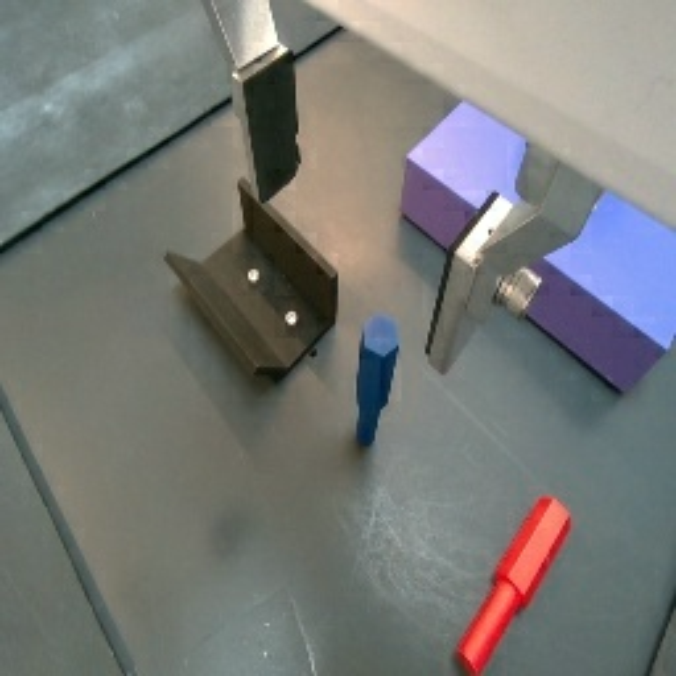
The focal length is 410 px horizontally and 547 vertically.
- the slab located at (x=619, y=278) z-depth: 313 millimetres
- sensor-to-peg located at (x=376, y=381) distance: 246 millimetres
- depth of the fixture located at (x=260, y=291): 366 millimetres
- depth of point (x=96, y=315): 362 millimetres
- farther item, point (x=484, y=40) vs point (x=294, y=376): point (x=294, y=376)
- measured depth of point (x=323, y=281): 329 millimetres
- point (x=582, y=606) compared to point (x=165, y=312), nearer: point (x=582, y=606)
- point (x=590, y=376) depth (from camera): 338 millimetres
